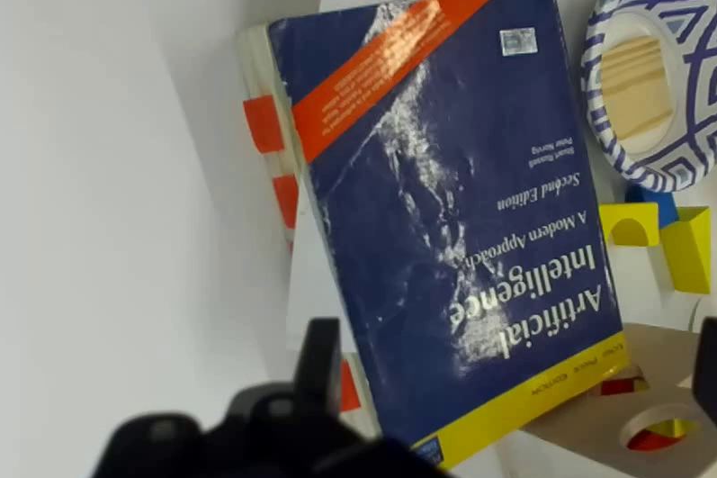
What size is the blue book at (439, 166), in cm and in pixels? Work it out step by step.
True size ≈ 24.4 cm
Edges: (404, 0), (498, 437)
Apparent size = √((498 − 404)² + (437 − 0)²) = 447 px
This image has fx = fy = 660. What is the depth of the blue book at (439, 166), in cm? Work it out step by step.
Distance = focal length × true size / apparent size = 660 × 24.4 / 447 = 36.0 cm
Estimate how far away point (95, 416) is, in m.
0.321
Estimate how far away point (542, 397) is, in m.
0.396
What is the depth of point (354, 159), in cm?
32.3
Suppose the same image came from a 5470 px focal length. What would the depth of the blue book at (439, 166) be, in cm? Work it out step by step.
Distance = focal length × true size / apparent size = 5470 × 24.4 / 447 = 298.6 cm
